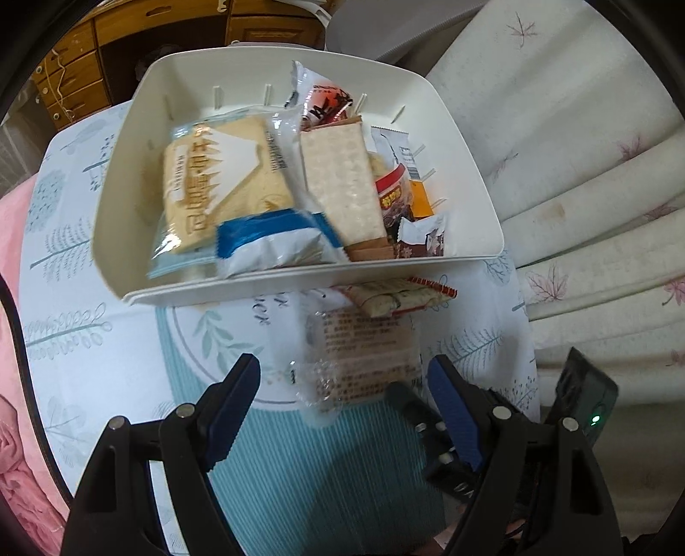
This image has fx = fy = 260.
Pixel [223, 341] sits 19.6 cm from the camera.
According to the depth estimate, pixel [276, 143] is 18.2 cm from the camera.
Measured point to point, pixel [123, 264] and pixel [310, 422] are 19.3 cm apart.
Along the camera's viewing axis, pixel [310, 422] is 20.3 cm out.
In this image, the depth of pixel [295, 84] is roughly 20.1 cm.
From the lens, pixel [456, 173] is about 23.8 cm away.
